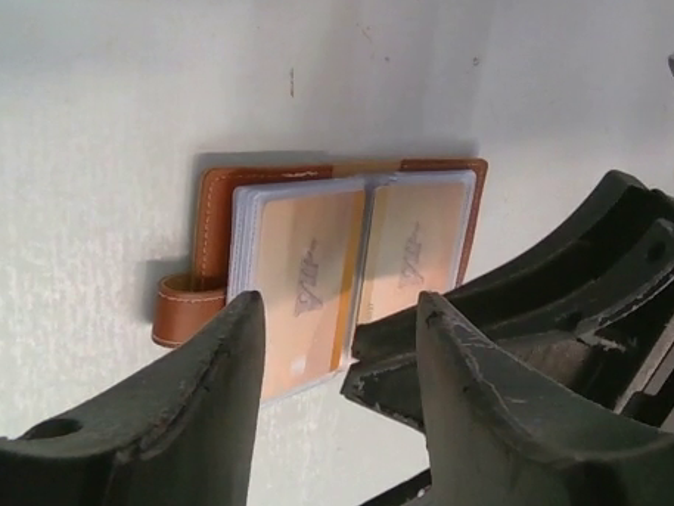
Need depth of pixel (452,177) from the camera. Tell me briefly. 29.7 cm.
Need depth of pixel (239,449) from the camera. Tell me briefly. 10.6 cm.
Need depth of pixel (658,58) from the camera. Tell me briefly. 40.9 cm.
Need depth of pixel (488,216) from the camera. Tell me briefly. 34.8 cm.
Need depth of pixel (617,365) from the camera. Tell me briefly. 20.2 cm.
